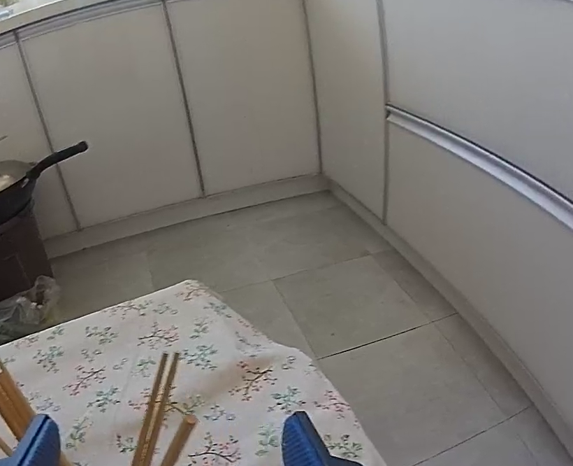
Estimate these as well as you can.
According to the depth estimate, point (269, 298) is 41.2 inches from the camera.
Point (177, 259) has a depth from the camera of 47.8 inches.
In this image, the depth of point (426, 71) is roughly 32.0 inches.
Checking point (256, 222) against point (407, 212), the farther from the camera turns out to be point (256, 222).
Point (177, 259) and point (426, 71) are 33.1 inches apart.
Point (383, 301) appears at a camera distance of 40.2 inches.
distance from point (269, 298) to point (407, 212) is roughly 15.9 inches
